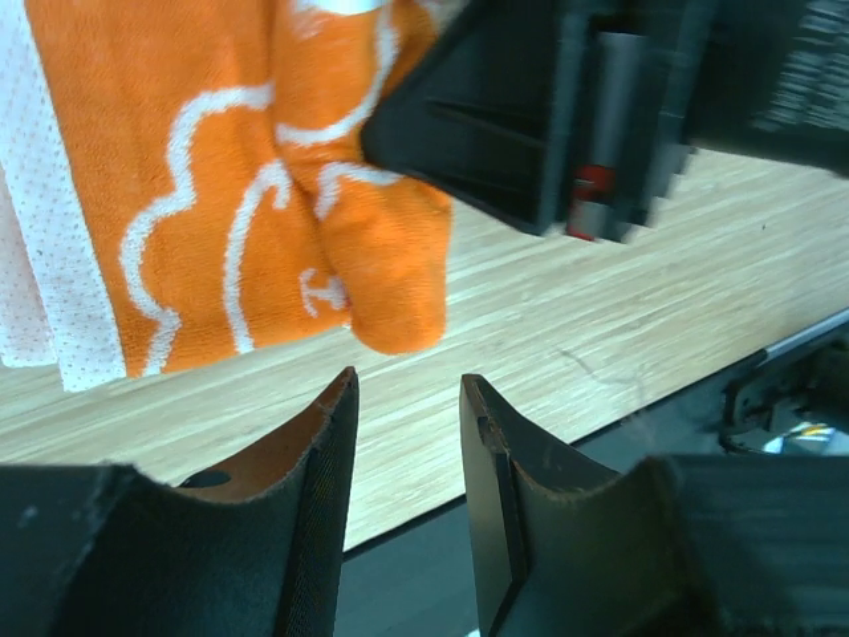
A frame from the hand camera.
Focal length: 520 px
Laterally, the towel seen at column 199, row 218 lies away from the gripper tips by 3.0 in left.
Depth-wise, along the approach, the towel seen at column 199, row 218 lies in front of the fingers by 2.5 in.
